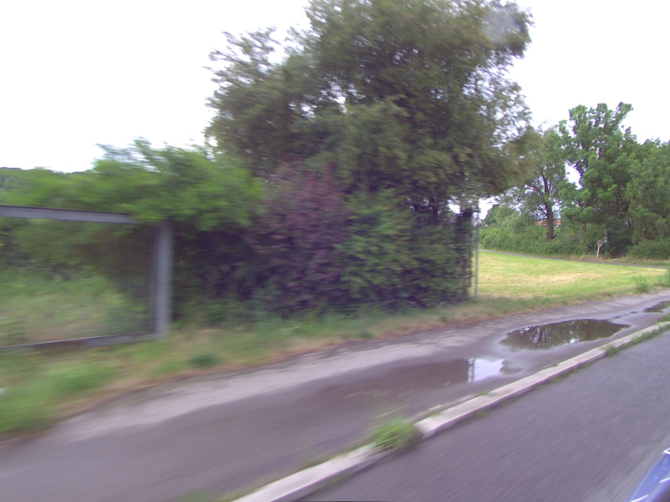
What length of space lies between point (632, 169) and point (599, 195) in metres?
4.11

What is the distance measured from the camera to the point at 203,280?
7327 mm

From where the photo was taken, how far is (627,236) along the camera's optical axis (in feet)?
131

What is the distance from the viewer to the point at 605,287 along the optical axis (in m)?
14.0

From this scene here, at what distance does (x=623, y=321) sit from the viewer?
8.28 meters

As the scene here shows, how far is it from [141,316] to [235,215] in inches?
74.5

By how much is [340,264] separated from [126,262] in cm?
331

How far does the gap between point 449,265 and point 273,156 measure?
4.57m

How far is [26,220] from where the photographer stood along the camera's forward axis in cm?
565

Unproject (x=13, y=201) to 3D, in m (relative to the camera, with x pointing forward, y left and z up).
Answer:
(5.38, 4.10, 0.61)

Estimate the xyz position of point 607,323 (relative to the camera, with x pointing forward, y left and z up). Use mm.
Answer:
(8112, -5383, -1380)

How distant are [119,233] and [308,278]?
2.75 metres

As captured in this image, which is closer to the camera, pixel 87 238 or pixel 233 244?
pixel 87 238

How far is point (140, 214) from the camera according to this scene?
553cm

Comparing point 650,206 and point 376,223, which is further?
point 650,206

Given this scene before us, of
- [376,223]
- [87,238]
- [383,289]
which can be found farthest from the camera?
[383,289]

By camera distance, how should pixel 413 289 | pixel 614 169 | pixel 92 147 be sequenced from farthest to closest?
pixel 614 169 → pixel 413 289 → pixel 92 147

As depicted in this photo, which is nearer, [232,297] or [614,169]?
[232,297]

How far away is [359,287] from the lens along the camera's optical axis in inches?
307

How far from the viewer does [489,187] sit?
8738 millimetres

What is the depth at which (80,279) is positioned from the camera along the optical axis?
205 inches

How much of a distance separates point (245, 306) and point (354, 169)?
332 centimetres

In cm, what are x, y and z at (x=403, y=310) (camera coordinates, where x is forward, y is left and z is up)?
(834, -137, -114)
